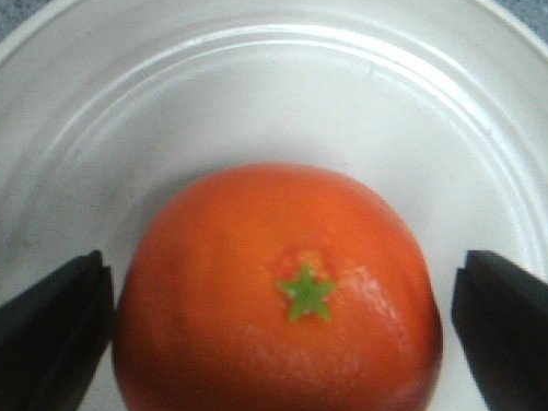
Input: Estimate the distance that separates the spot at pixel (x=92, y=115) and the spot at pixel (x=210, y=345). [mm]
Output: 85 mm.
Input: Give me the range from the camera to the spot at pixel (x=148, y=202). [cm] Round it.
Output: 15 cm.
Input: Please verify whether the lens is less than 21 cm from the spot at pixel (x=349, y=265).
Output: Yes.
